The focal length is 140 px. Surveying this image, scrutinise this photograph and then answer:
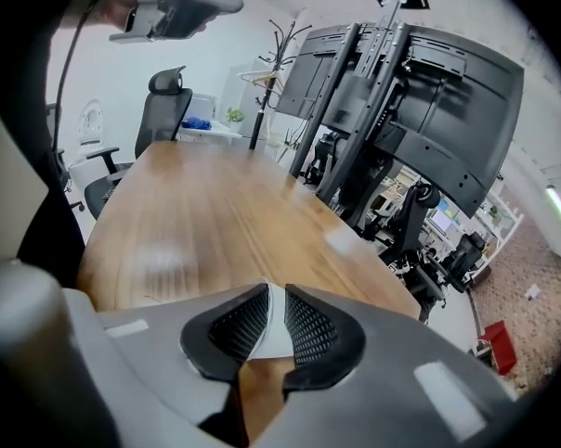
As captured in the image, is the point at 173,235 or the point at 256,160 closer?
the point at 173,235

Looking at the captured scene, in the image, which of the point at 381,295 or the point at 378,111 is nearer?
the point at 381,295

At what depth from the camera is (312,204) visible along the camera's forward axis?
433mm

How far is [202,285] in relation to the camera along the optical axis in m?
0.153

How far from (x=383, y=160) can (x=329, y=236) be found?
0.763 m

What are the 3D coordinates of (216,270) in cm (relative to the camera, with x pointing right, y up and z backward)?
(-8.6, -6.4, -17.5)

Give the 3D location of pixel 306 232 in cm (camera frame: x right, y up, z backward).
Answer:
(5.7, -1.9, -31.0)

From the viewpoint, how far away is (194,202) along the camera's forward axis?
258 mm

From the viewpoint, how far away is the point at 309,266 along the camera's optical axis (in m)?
0.237

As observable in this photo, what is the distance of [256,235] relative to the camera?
9.94 inches

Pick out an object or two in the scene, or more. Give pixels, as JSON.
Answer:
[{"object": "white cup wall", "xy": [267, 335]}, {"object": "large black screen stand", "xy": [400, 80]}]

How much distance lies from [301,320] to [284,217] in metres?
0.253

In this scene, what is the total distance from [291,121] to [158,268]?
7.204 ft

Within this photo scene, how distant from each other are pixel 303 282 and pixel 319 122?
582 millimetres

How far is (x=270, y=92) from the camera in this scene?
0.769 metres

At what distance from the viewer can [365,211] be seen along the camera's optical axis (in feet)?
2.982

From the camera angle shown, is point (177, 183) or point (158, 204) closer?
point (158, 204)

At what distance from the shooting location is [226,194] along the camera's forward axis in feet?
1.045
